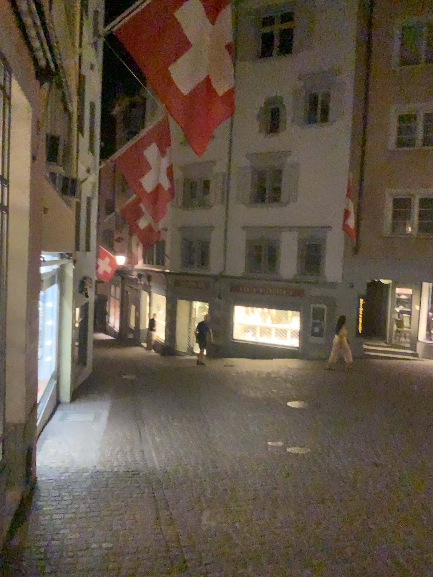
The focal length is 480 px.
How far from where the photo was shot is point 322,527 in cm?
384

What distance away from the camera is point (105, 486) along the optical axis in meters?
4.68

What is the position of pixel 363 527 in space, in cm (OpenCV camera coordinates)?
(117, 195, 384)

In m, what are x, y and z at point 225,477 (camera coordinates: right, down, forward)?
(0.10, 2.00, 4.94)

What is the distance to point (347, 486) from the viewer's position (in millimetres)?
4715

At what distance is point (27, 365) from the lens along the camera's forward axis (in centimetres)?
437

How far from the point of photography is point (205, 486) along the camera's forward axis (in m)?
4.70

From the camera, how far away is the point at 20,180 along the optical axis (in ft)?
13.1

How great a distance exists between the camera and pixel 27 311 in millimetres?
4379

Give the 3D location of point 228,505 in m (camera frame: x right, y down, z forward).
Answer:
(0.11, 1.98, 4.28)

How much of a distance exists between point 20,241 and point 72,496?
2364 mm

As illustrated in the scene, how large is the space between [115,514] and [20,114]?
3.29m

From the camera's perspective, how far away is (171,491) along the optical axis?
4594mm

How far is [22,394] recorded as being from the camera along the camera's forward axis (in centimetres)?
416
